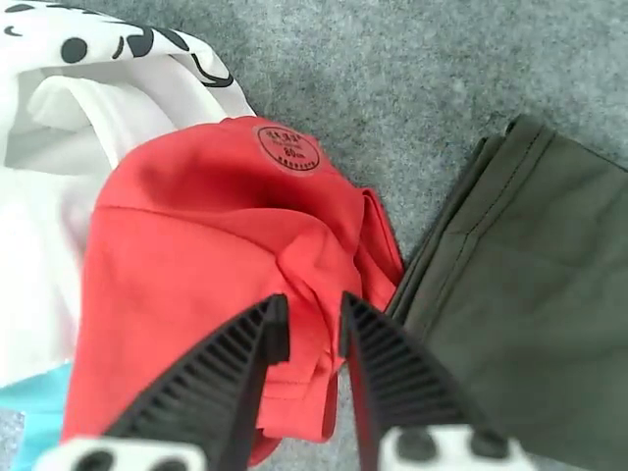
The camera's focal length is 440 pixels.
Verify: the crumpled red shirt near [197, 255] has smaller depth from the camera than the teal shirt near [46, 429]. yes
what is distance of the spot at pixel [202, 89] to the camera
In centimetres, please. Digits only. 20.1
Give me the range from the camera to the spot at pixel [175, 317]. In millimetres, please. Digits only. 136
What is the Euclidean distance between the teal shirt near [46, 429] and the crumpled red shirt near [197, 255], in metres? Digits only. 0.104
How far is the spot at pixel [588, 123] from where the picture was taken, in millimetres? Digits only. 242
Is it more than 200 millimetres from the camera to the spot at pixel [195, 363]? no
